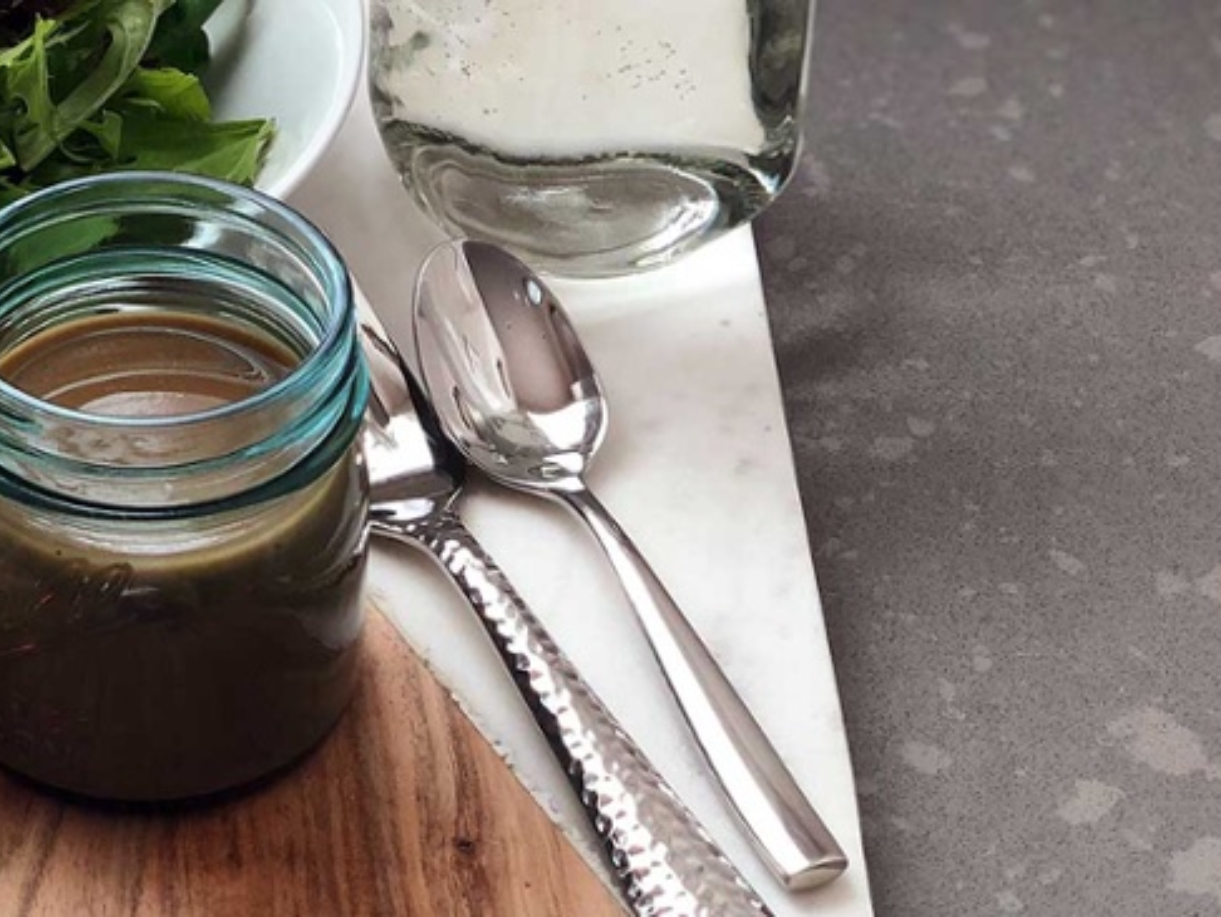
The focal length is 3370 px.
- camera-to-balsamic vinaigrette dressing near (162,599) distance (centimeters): 54.2
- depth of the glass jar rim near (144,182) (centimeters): 56.7
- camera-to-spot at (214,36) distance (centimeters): 73.3
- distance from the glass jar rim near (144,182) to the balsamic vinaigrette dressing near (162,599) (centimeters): 7.3
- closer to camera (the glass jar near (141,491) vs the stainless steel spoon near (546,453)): glass jar
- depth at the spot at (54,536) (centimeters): 54.4
